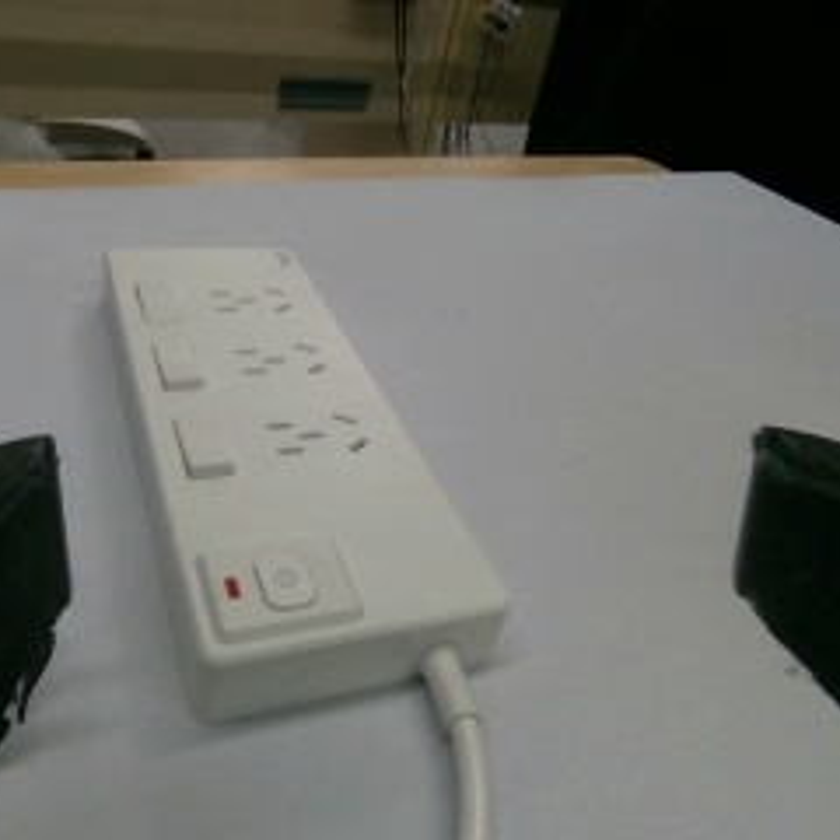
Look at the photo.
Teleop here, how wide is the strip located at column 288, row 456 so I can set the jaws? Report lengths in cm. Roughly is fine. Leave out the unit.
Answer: 9
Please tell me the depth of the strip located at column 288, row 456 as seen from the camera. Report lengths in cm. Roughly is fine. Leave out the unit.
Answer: 24
